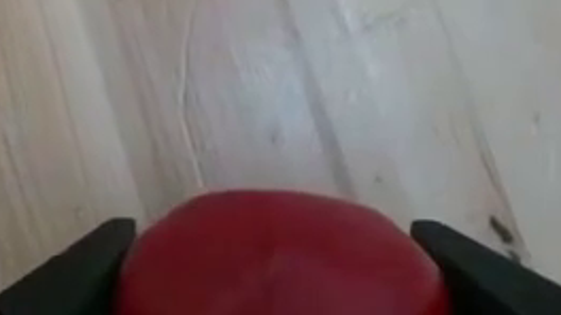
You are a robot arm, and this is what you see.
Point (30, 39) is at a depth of 10.9 centimeters.
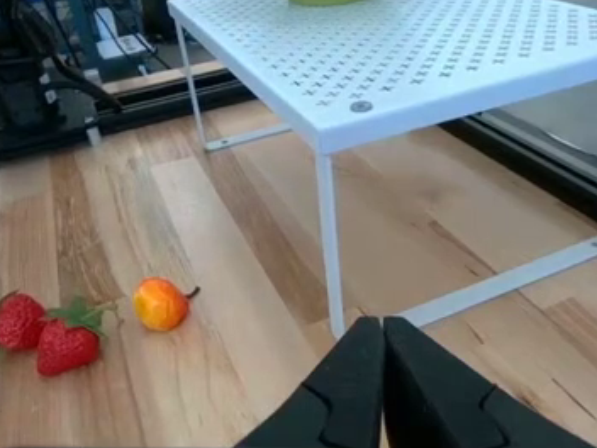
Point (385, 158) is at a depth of 49.7 centimeters.
